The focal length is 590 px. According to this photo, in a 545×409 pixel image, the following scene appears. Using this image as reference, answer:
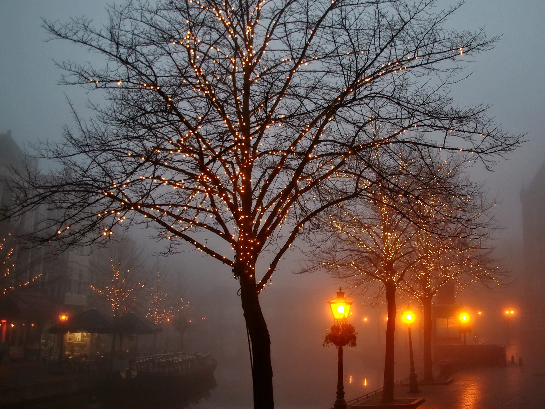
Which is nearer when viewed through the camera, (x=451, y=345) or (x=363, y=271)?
(x=363, y=271)

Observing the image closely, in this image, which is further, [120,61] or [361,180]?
[361,180]

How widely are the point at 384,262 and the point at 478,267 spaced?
8045 millimetres

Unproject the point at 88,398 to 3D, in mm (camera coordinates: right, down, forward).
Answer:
(-9557, 10130, 31170)

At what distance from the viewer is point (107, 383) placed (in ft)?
111

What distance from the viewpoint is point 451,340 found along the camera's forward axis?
41903 millimetres

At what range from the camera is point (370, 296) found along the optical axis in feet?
123

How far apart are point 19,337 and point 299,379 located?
20.1 m

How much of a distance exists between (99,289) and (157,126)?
145ft

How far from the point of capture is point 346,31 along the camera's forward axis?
10.9 metres

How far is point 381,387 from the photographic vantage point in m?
35.4

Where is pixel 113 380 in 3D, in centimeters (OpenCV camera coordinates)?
(-909, 1012, 3418)

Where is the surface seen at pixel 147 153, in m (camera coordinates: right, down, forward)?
(-2.29, -0.94, 10.95)

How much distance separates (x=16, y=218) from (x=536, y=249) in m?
66.3

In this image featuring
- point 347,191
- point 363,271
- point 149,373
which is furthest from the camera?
point 149,373

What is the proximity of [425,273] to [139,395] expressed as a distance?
17815mm

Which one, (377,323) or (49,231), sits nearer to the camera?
(49,231)

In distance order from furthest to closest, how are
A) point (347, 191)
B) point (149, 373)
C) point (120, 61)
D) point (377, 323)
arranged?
point (377, 323)
point (149, 373)
point (347, 191)
point (120, 61)

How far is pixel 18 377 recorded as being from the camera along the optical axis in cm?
2981

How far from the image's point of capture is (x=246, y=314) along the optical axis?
11.5m

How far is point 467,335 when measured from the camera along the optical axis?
184 feet

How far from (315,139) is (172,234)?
3570 mm

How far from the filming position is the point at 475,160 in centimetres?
1144
